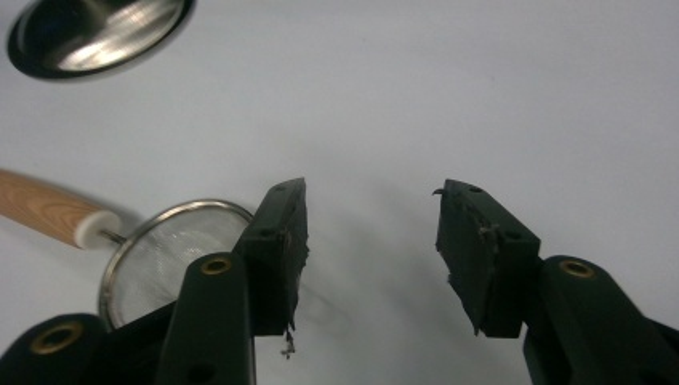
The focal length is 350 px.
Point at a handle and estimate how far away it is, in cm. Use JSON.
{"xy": [36, 204], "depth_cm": 16.4}
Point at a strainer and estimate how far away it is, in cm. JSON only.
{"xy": [196, 228], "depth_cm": 17.8}
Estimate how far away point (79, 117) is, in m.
0.227
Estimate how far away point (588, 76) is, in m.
0.209
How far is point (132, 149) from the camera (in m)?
0.210
